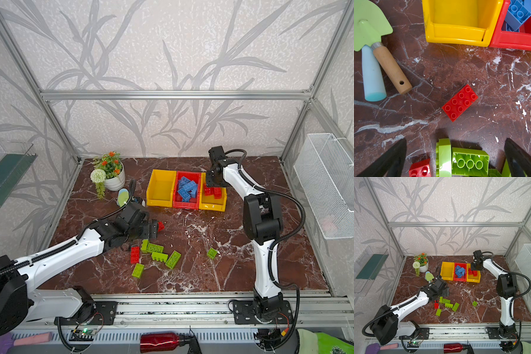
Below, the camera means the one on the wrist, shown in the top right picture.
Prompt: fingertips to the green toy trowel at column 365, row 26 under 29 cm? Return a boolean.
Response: true

